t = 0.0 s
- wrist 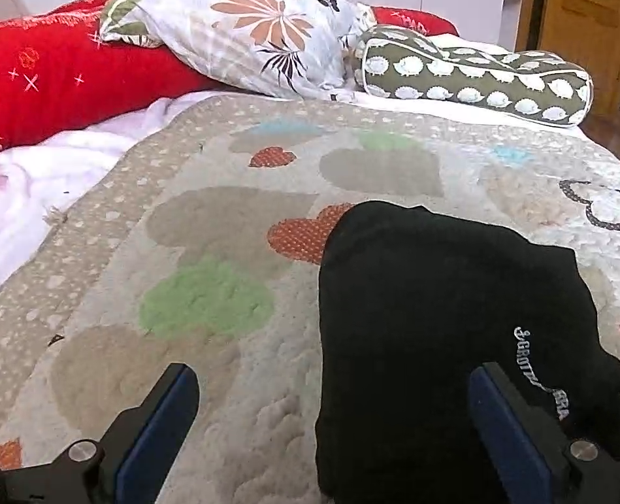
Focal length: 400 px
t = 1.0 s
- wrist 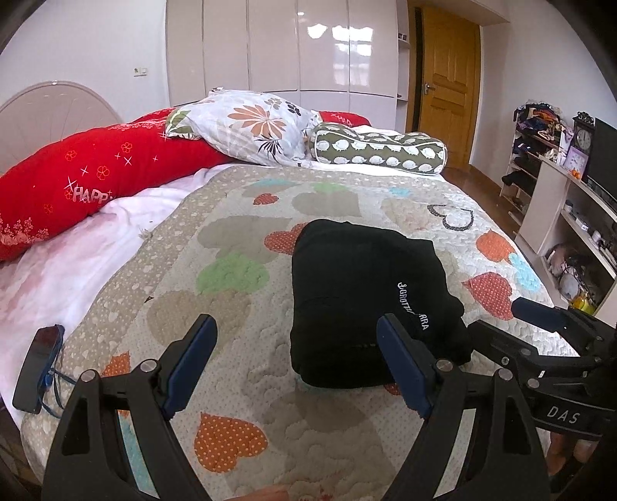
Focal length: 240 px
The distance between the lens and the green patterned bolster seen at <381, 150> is 581 mm.
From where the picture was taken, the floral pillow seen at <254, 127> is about 583 mm away.
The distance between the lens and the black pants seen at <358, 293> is 213 mm.
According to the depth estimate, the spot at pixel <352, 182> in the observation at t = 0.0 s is 379 mm from the camera.
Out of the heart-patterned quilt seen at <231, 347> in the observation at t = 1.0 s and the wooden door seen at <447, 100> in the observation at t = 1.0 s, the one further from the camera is the wooden door.
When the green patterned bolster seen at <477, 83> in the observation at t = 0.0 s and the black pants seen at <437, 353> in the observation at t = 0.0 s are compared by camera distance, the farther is the green patterned bolster.
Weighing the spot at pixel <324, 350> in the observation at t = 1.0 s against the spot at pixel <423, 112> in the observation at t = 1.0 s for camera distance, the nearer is the spot at pixel <324, 350> in the observation at t = 1.0 s.
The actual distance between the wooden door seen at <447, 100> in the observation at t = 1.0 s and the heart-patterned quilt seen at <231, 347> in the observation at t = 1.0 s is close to 3019 mm.
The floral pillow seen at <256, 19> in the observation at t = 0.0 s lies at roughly 561 mm from the camera.
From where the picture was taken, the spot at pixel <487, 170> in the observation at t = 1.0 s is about 2009 mm away.
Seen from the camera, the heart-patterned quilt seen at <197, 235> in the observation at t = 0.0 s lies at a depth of 326 mm.
